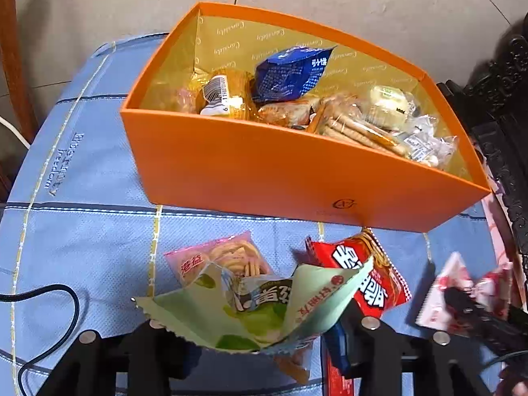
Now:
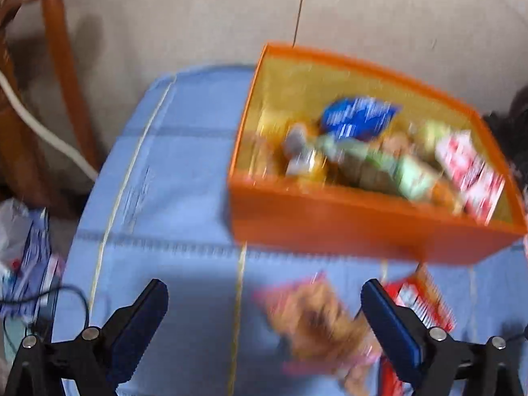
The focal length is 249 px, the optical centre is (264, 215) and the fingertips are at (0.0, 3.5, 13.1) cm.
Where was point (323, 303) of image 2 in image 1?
[243, 264]
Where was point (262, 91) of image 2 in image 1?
[192, 48]
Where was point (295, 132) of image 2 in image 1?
[215, 78]
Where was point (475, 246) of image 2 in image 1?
[427, 207]
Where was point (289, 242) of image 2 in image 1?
[210, 200]
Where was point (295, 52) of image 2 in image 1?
[228, 9]
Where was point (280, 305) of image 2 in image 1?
[194, 265]
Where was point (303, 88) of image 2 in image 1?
[236, 46]
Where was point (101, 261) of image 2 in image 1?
[25, 231]
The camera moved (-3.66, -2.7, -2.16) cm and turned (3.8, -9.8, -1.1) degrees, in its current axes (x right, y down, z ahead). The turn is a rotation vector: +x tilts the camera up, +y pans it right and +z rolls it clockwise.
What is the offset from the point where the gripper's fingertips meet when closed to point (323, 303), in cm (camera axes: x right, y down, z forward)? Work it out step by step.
Same point in image 1: (243, 264)
Lens distortion: too large to triangulate
Depth by eye ≈ 19.6 cm
Right of the camera ≈ 5.0 cm
Down from the camera ≈ 7.5 cm
Offset = (right, down, depth) - fingertips = (5.0, 7.5, 19.6) - (0.0, 3.5, 13.1) = (5.0, 4.0, 6.5) cm
Would the fingertips close on that exact spot? no
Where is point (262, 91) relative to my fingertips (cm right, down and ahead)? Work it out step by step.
Same point in image 1: (192, 48)
Lens distortion: too large to triangulate
Depth by eye ≈ 29.6 cm
Right of the camera ≈ -0.2 cm
Down from the camera ≈ -16.1 cm
Offset = (right, down, depth) - fingertips = (-0.2, -16.1, 29.6) - (0.0, 3.5, 13.1) = (-0.2, -19.6, 16.5) cm
Would the fingertips close on that exact spot? no
